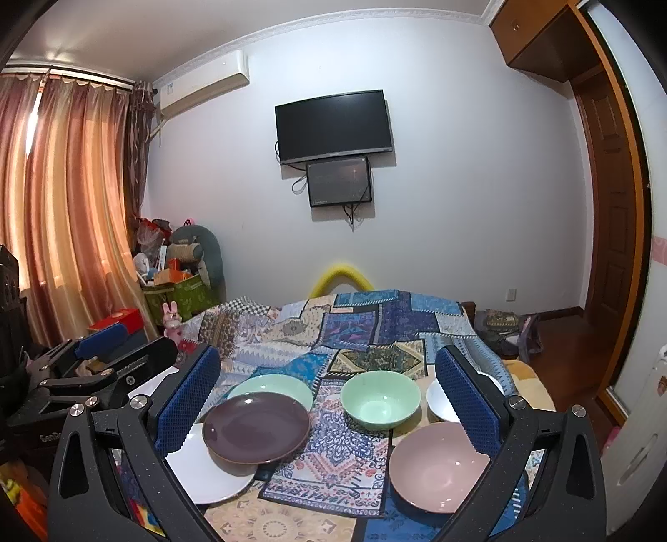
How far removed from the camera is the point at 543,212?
133.4 centimetres

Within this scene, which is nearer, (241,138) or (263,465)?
(263,465)

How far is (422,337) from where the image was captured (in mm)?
698

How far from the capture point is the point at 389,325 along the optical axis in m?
0.823

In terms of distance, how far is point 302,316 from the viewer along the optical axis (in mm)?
1013

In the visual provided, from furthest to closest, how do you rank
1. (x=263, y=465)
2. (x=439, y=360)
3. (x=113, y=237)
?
(x=113, y=237), (x=263, y=465), (x=439, y=360)

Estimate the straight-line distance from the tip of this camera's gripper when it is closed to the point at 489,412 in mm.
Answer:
84

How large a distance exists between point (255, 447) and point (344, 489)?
0.537 feet

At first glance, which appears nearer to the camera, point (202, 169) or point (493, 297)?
point (493, 297)

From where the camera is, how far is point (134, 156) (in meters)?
1.552

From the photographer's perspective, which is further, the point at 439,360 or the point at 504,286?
the point at 504,286

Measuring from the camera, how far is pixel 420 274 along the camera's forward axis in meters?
1.646

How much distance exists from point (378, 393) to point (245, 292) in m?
1.630

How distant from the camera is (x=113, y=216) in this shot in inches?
54.51

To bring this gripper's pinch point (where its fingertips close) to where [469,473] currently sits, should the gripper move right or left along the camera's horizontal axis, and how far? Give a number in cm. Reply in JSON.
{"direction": "right", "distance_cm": 19.8}

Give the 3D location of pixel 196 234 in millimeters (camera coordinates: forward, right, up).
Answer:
(1742, -976, 321)

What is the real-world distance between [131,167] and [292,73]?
4.893 ft

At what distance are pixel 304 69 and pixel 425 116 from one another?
0.912 m

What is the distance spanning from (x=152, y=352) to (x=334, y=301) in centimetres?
93.9

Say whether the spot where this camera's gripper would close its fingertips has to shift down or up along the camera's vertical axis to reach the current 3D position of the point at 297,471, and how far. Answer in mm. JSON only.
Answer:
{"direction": "down", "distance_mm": 256}

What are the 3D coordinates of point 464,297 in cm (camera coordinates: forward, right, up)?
(162.9, 97.2, -14.7)

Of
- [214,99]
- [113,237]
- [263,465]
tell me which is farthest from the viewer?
[214,99]

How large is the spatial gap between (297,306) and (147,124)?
2.185 m

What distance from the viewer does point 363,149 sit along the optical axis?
143.1cm

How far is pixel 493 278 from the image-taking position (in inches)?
61.00

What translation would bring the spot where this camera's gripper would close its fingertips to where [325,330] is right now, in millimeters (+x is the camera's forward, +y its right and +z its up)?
(770, -3, -152)

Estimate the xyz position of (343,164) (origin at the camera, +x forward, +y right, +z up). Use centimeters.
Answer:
(148.0, 10.4, 69.1)
